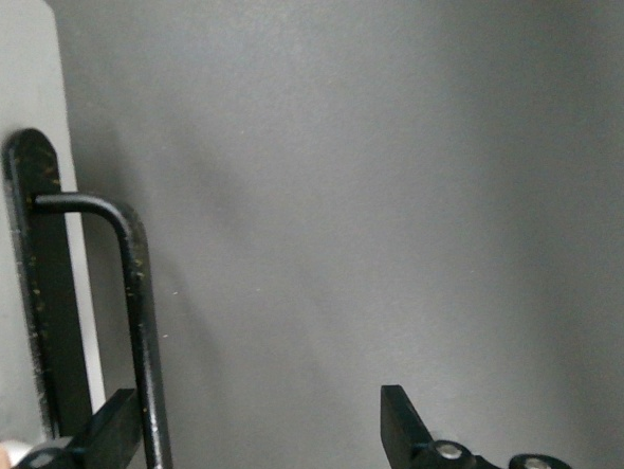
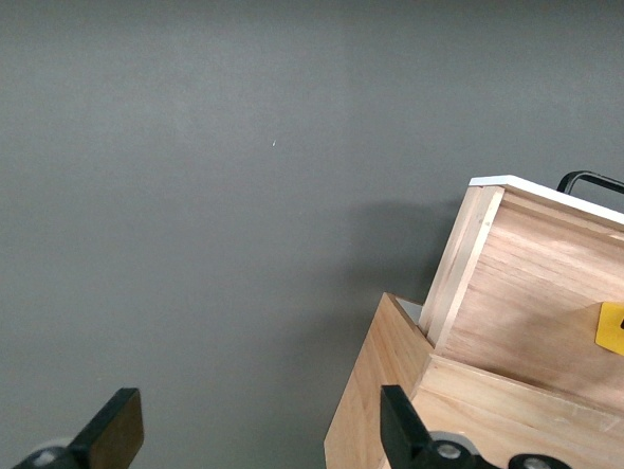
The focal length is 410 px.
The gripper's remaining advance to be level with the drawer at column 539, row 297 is 11.1 inches.
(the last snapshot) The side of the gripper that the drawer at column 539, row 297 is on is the right.
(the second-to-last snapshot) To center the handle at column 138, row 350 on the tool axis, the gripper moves 1.7 inches left and 1.2 inches up.
